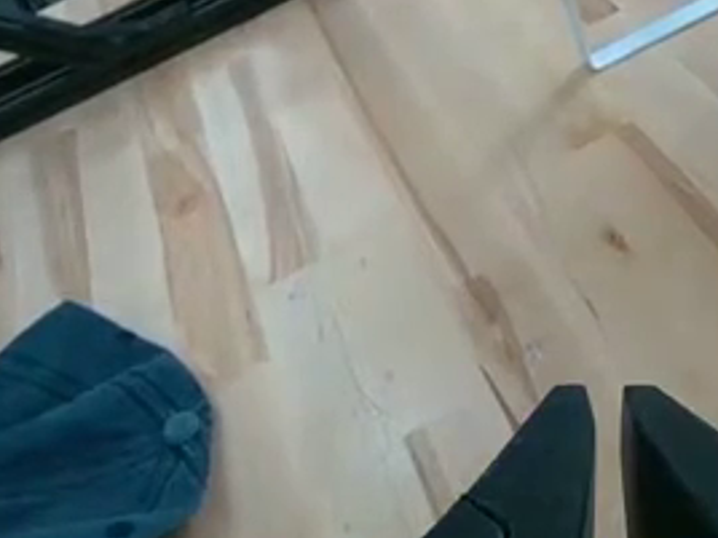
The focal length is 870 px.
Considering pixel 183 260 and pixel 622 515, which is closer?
pixel 622 515

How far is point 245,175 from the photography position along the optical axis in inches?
22.24

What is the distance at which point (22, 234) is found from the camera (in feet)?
2.032

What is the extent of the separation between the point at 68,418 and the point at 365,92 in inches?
10.69

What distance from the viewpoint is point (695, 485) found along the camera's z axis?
7.2 cm

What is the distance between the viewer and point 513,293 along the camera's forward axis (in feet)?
1.349

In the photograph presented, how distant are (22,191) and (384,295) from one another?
0.327m

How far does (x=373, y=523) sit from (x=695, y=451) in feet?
0.969

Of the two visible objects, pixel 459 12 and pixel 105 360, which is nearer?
pixel 105 360

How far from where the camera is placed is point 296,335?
0.452m

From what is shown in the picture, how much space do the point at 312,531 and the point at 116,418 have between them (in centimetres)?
11.2

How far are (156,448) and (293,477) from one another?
0.211 feet

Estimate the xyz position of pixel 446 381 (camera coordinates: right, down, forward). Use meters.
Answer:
(0.040, 0.051, 0.393)

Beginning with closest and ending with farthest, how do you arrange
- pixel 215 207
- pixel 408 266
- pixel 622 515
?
1. pixel 622 515
2. pixel 408 266
3. pixel 215 207

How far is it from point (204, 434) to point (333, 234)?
13.5cm

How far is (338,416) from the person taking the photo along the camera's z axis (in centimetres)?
40.6

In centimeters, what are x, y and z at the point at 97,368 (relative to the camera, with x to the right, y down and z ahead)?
(-12.2, 4.8, 45.1)

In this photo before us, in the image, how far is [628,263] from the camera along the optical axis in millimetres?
393

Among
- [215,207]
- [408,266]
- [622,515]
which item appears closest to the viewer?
[622,515]

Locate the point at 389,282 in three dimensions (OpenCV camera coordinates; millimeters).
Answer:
(17, 7, 450)

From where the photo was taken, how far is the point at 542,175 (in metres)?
0.457

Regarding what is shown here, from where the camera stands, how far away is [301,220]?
0.512 metres

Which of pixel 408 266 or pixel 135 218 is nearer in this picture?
pixel 408 266
